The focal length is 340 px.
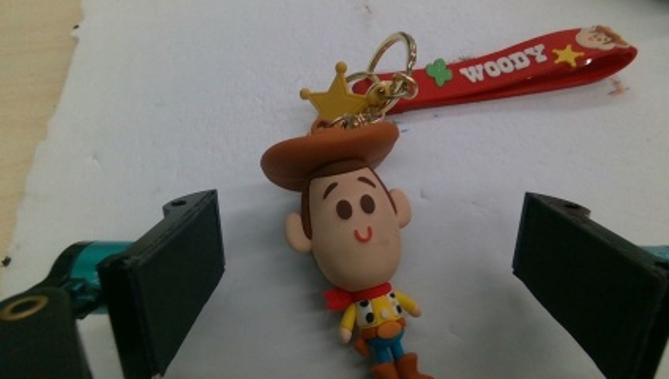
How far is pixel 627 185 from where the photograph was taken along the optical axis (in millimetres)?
118

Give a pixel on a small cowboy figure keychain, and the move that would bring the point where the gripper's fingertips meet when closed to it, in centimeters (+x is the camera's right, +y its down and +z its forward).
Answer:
[355, 229], offset (-0.4, 0.3, -2.9)

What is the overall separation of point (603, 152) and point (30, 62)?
26.6 centimetres

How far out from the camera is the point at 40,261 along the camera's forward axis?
109mm

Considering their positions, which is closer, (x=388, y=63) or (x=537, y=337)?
(x=537, y=337)

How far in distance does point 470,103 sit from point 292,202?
0.083 meters

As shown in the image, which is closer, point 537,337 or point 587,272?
point 587,272

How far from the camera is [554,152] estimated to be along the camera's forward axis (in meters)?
0.125

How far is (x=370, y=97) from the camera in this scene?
119 mm

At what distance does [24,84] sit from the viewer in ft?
0.550

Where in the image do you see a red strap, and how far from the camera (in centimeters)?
[521, 60], 13.3 centimeters

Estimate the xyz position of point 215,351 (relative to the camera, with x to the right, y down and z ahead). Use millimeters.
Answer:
(-33, 45, 95)

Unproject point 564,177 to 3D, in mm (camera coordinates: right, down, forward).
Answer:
(81, -4, 120)

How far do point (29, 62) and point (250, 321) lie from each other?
0.186 meters

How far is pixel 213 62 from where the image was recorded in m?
0.155

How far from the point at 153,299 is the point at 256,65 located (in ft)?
0.392

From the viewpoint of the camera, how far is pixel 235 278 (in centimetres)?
10.5

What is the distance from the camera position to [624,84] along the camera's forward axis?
0.142m
